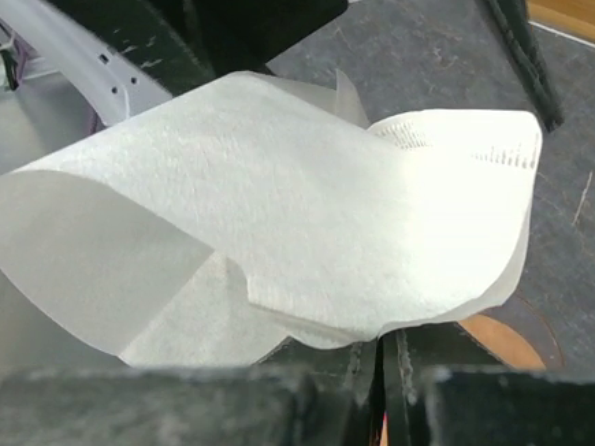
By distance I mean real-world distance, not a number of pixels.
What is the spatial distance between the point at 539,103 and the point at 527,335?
0.409 meters

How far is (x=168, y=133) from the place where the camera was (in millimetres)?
112

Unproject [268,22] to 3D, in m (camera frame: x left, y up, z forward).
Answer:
(0.009, 0.068, 0.201)

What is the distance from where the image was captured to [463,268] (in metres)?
0.094

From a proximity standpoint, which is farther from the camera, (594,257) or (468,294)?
(594,257)

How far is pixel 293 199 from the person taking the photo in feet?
0.345

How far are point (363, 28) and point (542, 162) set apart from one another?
30.3 centimetres

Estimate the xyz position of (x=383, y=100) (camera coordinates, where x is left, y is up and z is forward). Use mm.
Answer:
(-102, 145, 686)

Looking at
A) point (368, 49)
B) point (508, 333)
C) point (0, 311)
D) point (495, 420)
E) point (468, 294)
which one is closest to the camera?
point (495, 420)

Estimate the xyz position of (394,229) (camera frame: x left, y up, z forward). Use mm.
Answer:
(-17, -1, 102)

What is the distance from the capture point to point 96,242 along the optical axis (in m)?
0.129

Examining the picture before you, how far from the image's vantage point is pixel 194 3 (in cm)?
17.9

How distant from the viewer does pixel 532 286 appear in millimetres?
535

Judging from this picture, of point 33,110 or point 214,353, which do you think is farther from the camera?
point 33,110

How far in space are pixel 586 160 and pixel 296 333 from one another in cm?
57.8

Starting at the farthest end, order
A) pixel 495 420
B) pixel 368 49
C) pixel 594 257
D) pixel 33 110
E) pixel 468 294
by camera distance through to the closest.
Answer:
pixel 33 110, pixel 368 49, pixel 594 257, pixel 468 294, pixel 495 420

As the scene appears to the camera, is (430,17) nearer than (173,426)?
No

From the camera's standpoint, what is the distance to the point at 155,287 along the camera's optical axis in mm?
136

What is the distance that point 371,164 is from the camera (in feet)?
0.361

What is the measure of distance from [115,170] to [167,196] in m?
0.011

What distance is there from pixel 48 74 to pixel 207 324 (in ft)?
2.645

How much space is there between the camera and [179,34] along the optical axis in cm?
16.3

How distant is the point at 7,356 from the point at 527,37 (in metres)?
0.628
